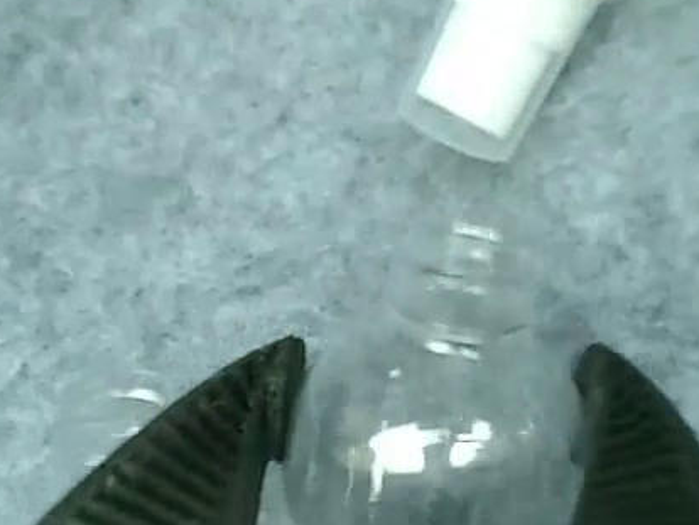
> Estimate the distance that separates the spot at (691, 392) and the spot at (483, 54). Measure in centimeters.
Approximately 6 cm.
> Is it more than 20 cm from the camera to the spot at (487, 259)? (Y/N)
N.
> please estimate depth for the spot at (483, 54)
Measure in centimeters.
Approximately 9 cm.
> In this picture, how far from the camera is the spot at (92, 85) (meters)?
Approximately 0.12 m.
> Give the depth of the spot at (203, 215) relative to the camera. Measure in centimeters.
Approximately 13 cm.
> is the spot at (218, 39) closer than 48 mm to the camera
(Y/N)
N.
